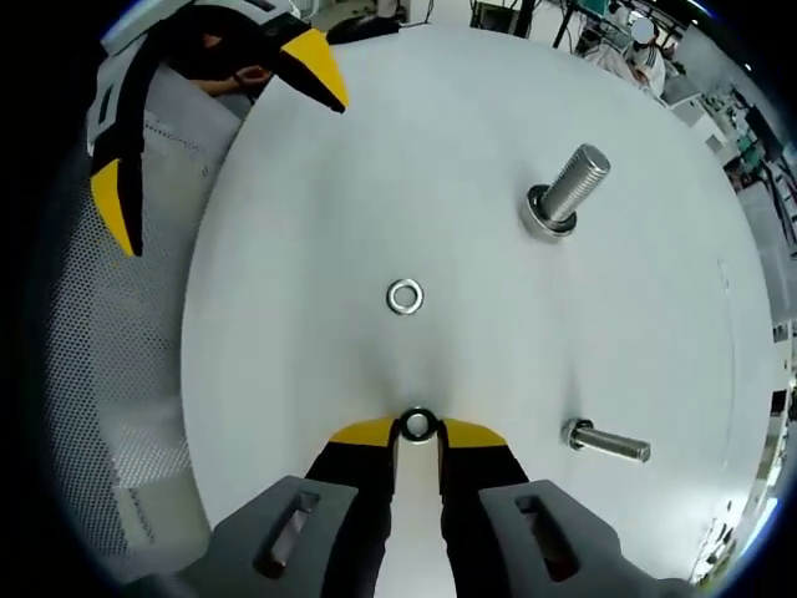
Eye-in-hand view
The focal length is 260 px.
- A person stands across from the camera looking straight at it. To that person, is the small washer located at (405, 310) on the right or left side of the slim small bolt located at (582, 435)?
= right
- Cutting away the image from the top down, is the slim small bolt located at (582, 435) gone before the small washer located at (405, 310)?
= no
- In a horizontally flipped copy of this image, which side of the large bolt located at (549, 206) would the small washer located at (405, 310) be on, right or left?
= right
